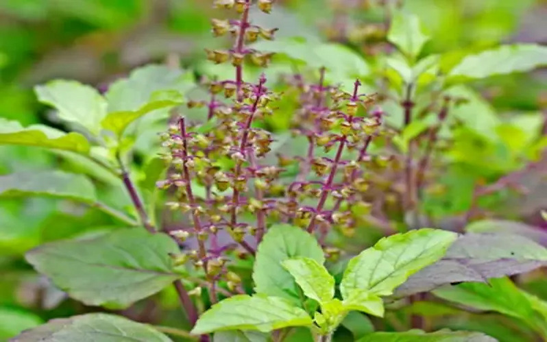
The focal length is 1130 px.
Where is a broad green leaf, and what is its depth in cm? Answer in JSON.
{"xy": [110, 266], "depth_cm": 32.9}
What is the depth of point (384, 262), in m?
0.291
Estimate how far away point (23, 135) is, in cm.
31.9
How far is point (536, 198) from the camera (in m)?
0.406
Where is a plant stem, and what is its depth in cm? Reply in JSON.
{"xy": [152, 229], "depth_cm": 34.7}
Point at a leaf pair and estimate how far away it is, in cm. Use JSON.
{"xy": [314, 280], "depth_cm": 29.0}
